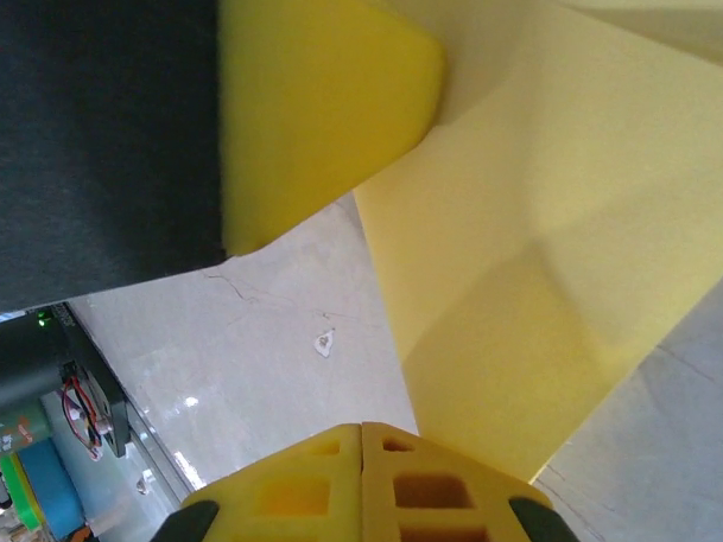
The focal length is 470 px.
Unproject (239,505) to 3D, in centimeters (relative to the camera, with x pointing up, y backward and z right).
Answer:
(-3.2, -6.2, -1.7)

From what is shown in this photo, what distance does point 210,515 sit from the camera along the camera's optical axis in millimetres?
60

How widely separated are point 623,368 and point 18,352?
0.374 meters

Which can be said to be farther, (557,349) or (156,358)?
(156,358)

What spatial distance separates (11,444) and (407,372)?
2.543 feet

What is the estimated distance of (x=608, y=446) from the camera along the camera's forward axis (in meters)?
0.072

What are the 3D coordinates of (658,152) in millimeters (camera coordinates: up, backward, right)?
(14, -56, 35)

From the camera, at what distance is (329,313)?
0.113 metres

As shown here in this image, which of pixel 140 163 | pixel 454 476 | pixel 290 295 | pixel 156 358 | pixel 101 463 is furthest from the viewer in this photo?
pixel 101 463

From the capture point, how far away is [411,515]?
2.36 inches

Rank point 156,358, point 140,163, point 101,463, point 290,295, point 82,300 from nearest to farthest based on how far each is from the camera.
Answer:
point 140,163, point 290,295, point 156,358, point 82,300, point 101,463

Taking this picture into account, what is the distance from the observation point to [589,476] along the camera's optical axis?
76mm

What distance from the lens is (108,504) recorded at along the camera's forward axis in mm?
498

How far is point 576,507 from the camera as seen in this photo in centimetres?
7.9

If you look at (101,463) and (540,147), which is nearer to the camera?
(540,147)

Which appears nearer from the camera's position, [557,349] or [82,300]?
[557,349]

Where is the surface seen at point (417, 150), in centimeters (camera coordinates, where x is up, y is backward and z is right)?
(2.0, -7.8, 0.9)

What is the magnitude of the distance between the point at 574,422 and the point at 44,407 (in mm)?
786

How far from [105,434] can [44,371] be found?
62 mm

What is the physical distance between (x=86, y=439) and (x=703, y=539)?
40.9cm

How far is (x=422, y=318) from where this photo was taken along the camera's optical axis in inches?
3.44

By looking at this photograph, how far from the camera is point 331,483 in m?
0.069

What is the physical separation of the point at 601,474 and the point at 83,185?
0.272ft
